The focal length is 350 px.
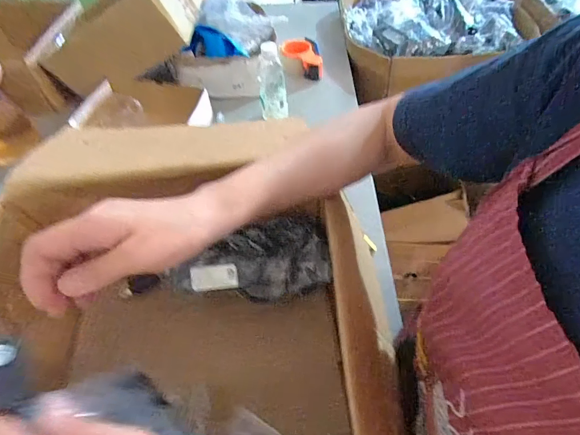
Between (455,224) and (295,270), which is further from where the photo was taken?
(455,224)

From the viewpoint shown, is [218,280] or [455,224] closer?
[218,280]

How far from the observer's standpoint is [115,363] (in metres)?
0.47

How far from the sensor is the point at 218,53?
0.84 metres

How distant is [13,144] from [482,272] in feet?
3.21

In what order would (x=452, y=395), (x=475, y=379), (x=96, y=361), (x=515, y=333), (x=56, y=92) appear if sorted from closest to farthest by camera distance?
(x=515, y=333) < (x=475, y=379) < (x=452, y=395) < (x=96, y=361) < (x=56, y=92)

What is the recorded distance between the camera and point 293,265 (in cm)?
49.0

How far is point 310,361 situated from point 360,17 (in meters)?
0.97

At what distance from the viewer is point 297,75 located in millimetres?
892

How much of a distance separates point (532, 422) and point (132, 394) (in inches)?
11.95

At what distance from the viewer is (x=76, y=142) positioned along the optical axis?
504mm

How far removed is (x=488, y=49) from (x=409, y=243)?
1.780 feet

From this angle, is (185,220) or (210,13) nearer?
(185,220)

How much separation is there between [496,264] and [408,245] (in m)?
0.80

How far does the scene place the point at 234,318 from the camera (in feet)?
1.73

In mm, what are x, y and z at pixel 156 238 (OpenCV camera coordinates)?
(-96, 15, 263)

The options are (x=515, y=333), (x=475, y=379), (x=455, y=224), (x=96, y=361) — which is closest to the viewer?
(x=515, y=333)

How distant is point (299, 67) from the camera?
2.930 feet

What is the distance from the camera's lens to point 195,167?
412 millimetres

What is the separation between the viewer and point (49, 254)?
26.3 centimetres

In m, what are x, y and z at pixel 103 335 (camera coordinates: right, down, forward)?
(-0.237, 0.151, 0.471)

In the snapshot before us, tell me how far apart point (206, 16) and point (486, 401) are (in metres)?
1.00

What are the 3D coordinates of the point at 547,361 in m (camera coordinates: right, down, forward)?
(0.140, 0.078, 0.183)
